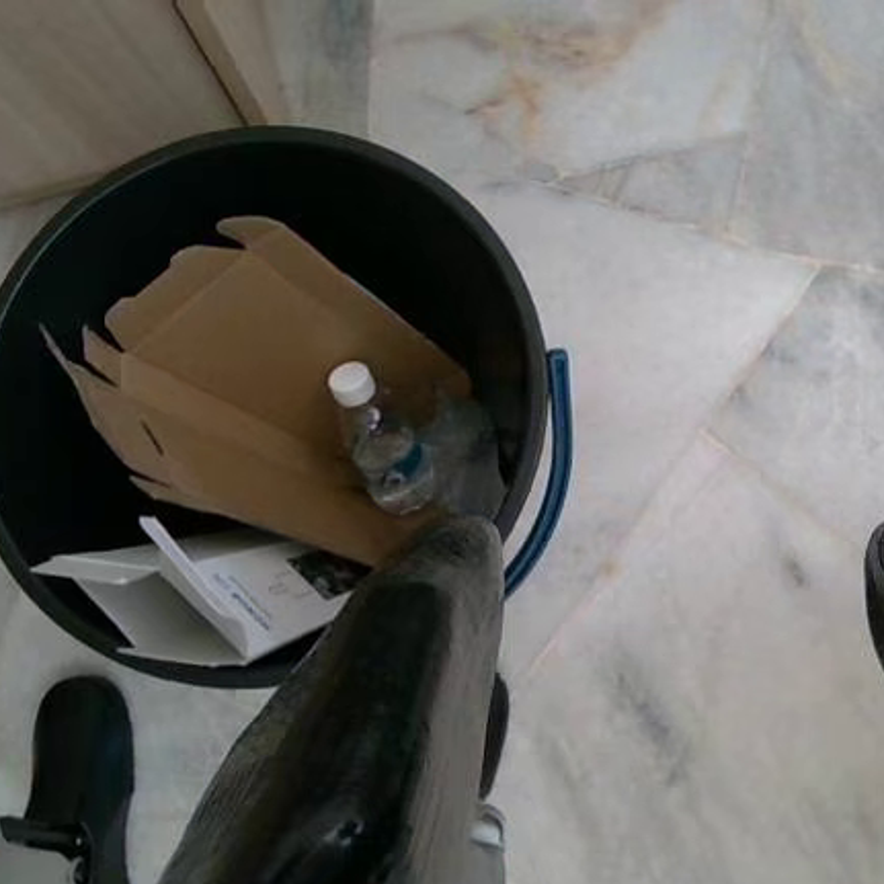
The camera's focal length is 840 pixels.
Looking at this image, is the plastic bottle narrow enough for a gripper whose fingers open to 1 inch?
no

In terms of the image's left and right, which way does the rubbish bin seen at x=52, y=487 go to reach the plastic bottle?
right

